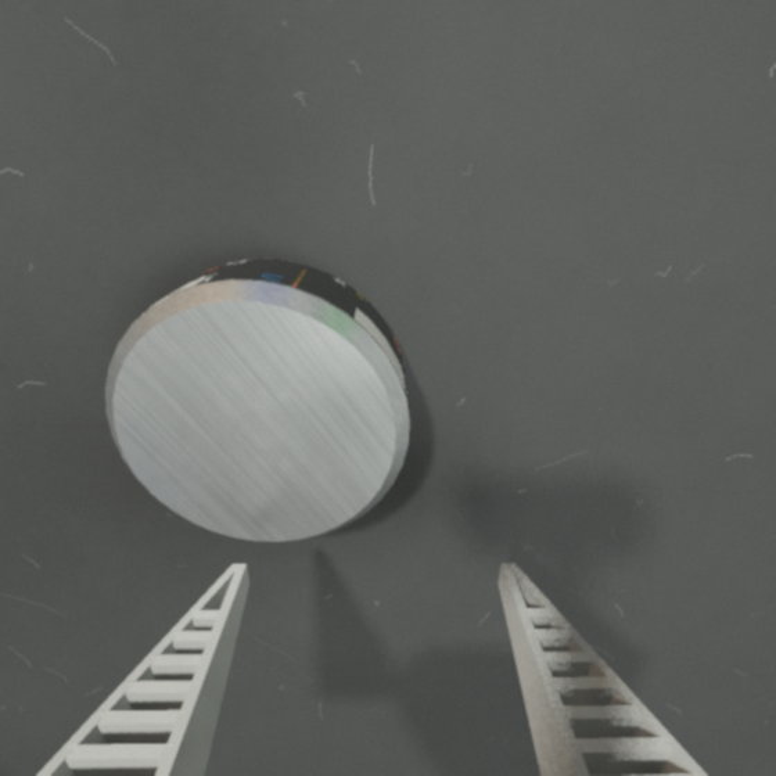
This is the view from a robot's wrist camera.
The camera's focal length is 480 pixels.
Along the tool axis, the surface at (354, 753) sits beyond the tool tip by four centimetres.
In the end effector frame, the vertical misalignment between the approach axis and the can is five centimetres up.
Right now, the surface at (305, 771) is twenty-two centimetres from the gripper tips.
